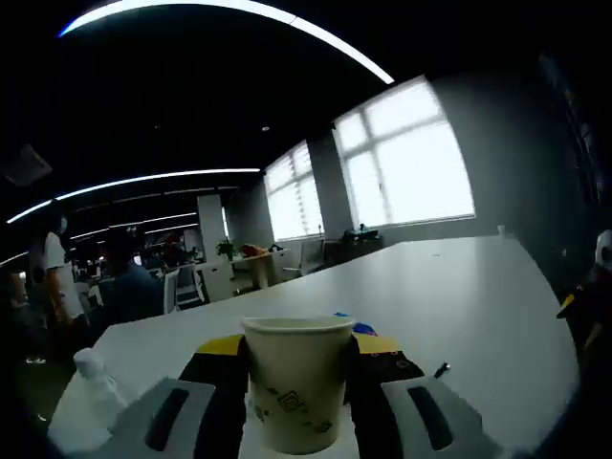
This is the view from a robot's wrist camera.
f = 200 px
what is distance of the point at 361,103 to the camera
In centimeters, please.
228.2 cm
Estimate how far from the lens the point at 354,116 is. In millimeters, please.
2480 mm
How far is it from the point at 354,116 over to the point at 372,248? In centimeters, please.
192.2 cm
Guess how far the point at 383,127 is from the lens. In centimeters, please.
216.1 cm
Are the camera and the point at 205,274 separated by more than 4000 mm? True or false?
False
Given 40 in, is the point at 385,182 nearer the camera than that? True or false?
False
